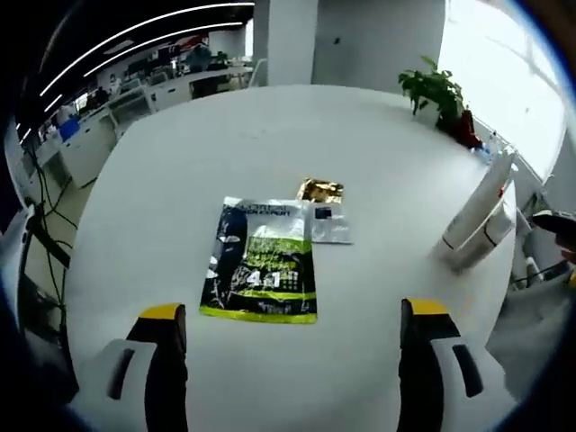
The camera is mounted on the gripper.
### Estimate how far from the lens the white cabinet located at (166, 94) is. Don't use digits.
one thousand three hundred seventy-eight millimetres

